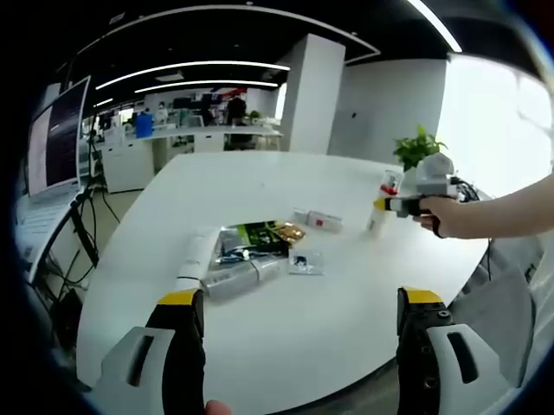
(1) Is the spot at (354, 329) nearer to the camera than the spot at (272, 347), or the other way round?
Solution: spot at (272, 347)
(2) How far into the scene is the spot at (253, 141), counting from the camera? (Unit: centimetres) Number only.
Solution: 327.2
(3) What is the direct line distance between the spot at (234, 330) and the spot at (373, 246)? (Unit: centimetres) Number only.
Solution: 33.7
